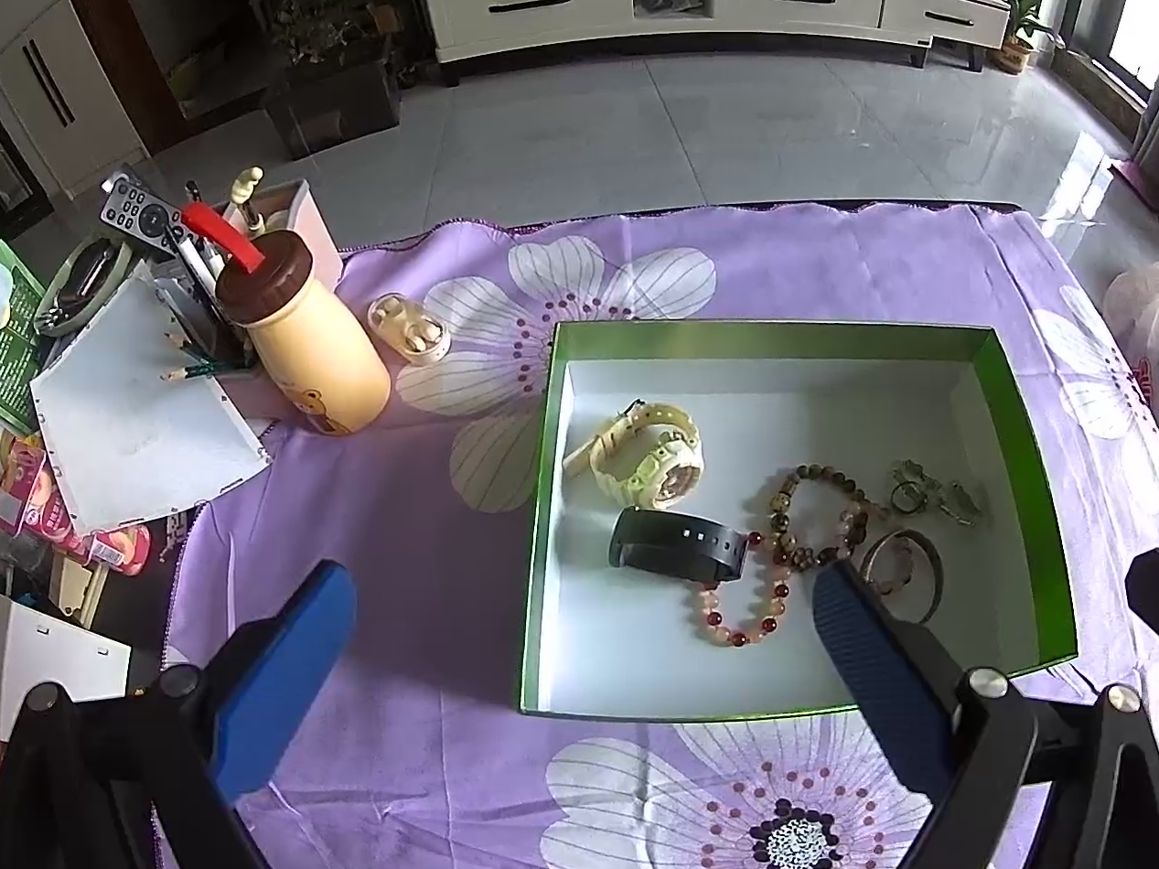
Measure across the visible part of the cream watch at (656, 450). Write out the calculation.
True size: about 6.4 cm
Edge pixels: (604, 493), (693, 422)
Apparent size = sqrt((693 - 604)^2 + (493 - 422)^2) = 114 px
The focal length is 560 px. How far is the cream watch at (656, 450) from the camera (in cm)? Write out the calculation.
Distance = focal length * true size / apparent size = 560 * 6.4 / 114 = 31.4 cm
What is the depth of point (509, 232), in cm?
46.4
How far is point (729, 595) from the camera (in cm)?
29.1
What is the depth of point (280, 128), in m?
1.349
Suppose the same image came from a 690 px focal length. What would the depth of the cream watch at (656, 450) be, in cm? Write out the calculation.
Distance = focal length * true size / apparent size = 690 * 6.4 / 114 = 38.7 cm
